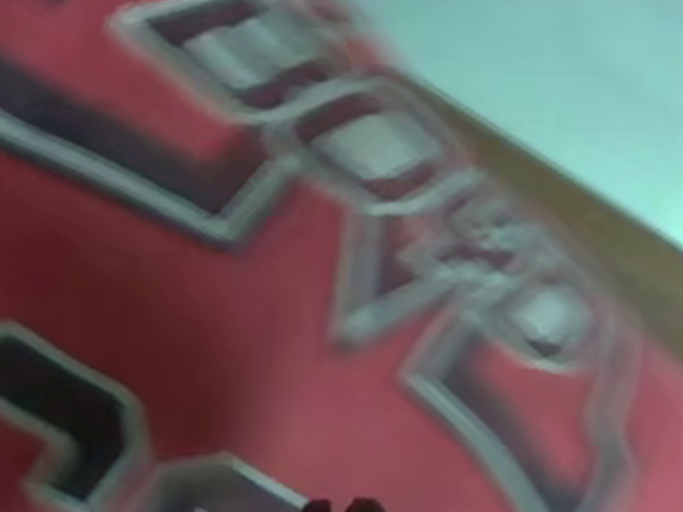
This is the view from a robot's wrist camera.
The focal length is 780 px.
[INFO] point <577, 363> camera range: 6.1 in.
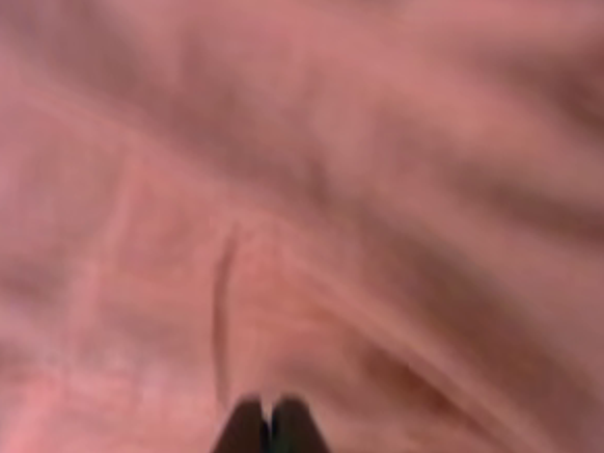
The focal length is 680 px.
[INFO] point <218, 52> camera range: 7.0 in.
